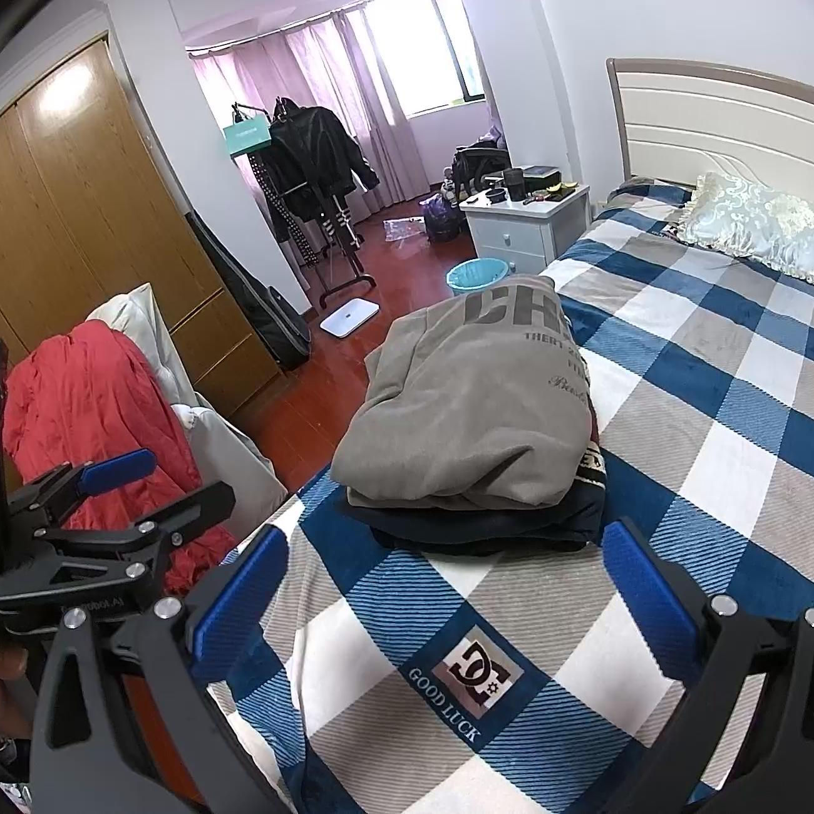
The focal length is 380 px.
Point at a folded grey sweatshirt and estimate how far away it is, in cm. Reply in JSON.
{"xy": [477, 412], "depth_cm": 36.7}
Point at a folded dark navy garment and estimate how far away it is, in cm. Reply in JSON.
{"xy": [496, 526], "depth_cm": 40.1}
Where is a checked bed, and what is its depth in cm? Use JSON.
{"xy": [726, 451], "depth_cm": 51.4}
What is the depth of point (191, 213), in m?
1.373
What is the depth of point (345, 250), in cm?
219.3
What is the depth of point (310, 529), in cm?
59.6
